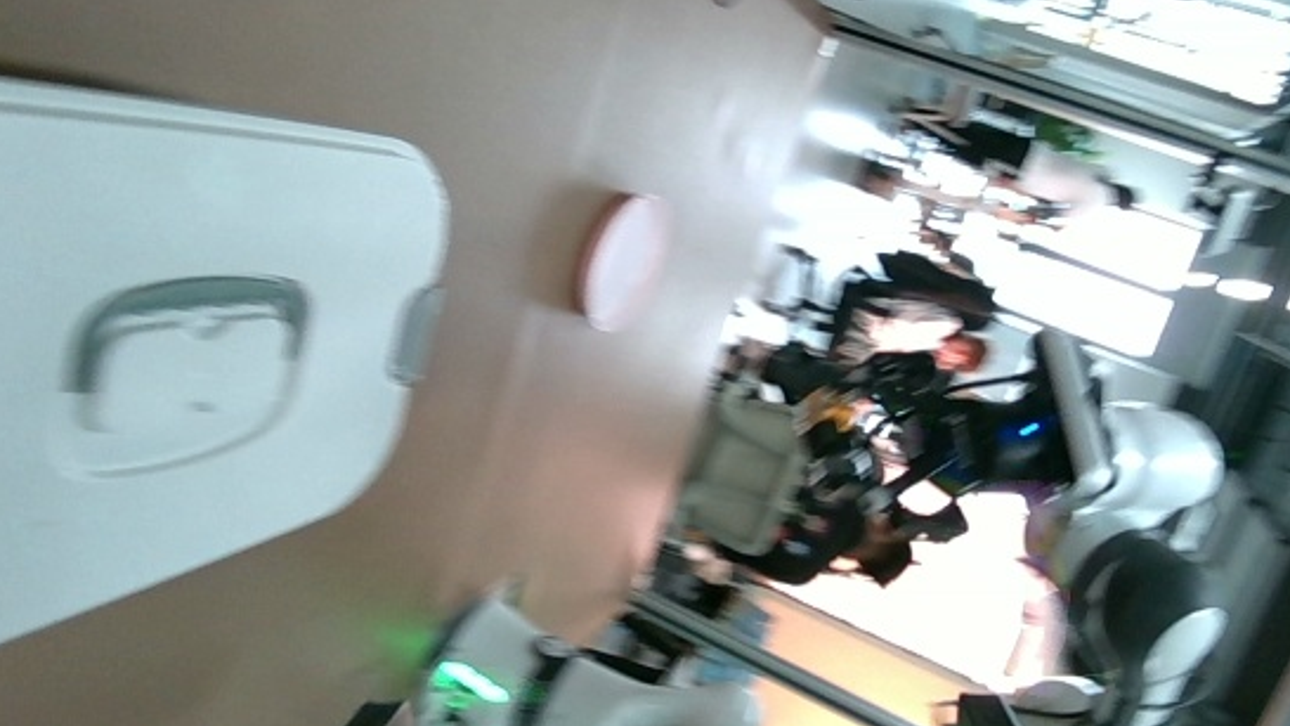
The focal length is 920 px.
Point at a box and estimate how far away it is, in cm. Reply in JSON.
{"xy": [199, 355], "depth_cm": 42.7}
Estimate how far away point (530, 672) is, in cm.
113.1
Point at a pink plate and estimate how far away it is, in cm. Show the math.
Pixel: (620, 256)
Edge pixels: (595, 329), (645, 196)
Span in pixels = √((645 − 595)² + (329 − 196)²) = 142 px
Actual span ≈ 17.9 cm
Depth = focal length × actual span / span in pixels = 920 × 17.9 / 142 = 116.0 cm
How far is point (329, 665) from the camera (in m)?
0.918
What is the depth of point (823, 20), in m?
1.573
